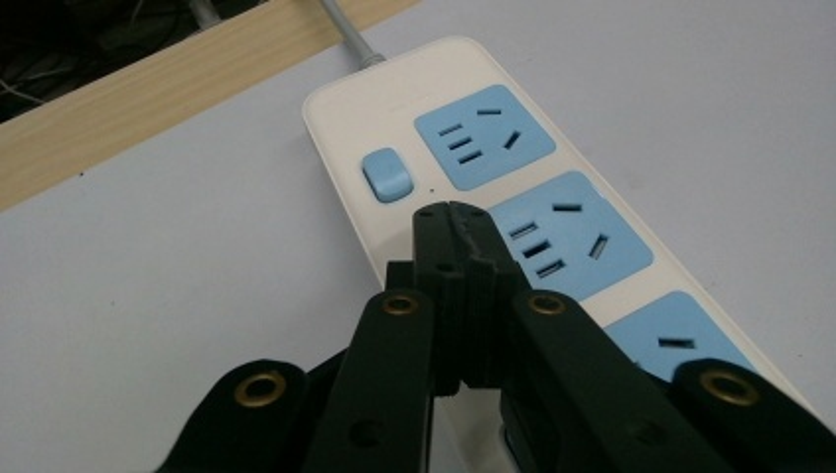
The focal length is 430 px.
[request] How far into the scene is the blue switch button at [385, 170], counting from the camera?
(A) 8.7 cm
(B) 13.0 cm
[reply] B
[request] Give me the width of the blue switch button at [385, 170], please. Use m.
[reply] 0.011 m
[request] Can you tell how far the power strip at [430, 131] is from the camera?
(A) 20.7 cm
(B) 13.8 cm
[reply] B
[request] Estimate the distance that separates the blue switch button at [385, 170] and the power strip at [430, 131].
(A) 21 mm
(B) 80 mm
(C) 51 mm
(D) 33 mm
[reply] A
